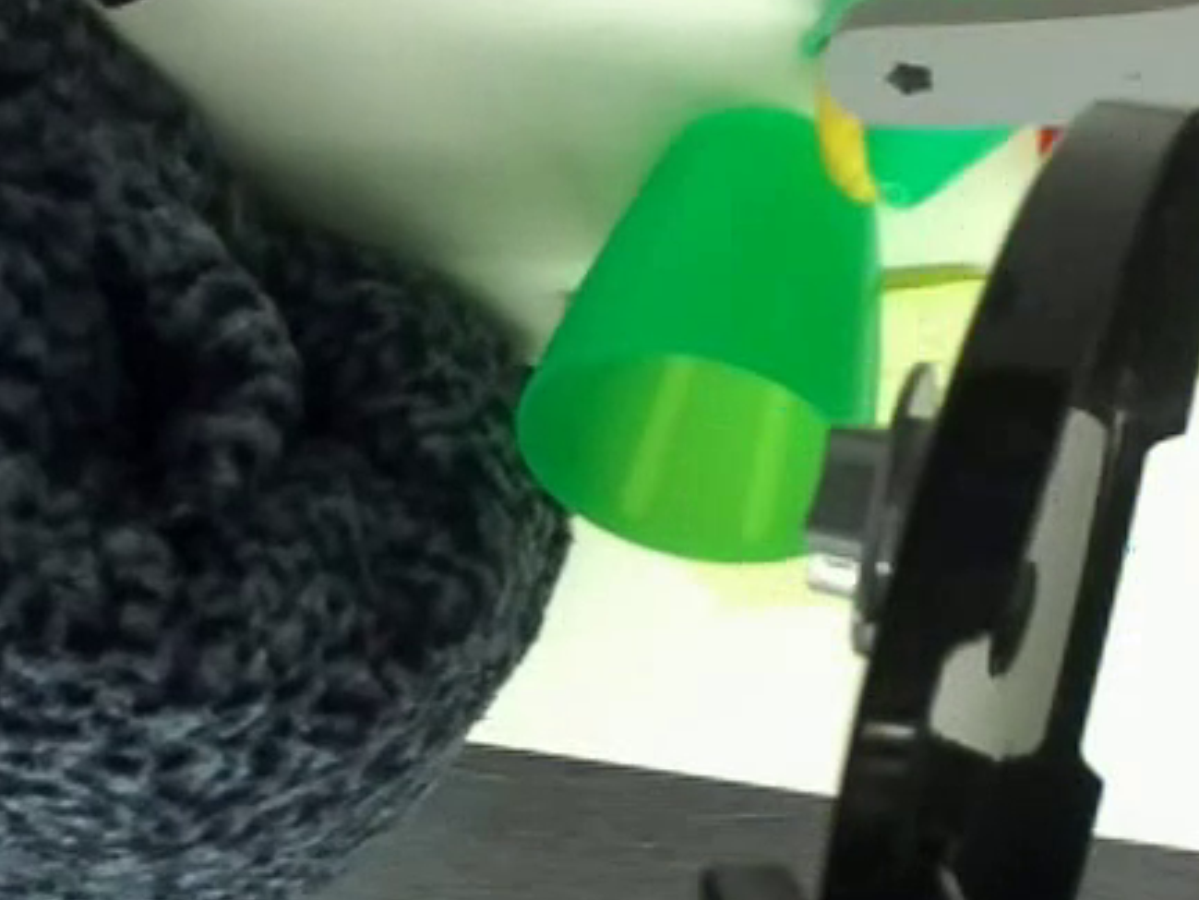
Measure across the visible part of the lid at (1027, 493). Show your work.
Actual size ≈ 6.8 cm
Edges: (934, 899), (1117, 103)
Apparent size = √((1117 - 934)² + (899 - 103)²) = 817 px
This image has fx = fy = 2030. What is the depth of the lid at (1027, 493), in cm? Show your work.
Depth = focal length · actual size / apparent size = 2030 · 6.8 / 817 = 16.9 cm
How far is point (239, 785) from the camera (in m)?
0.442
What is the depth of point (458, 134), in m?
0.492
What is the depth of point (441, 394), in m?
0.486
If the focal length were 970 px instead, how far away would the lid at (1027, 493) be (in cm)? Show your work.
Depth = focal length · actual size / apparent size = 970 · 6.8 / 817 = 8.1 cm
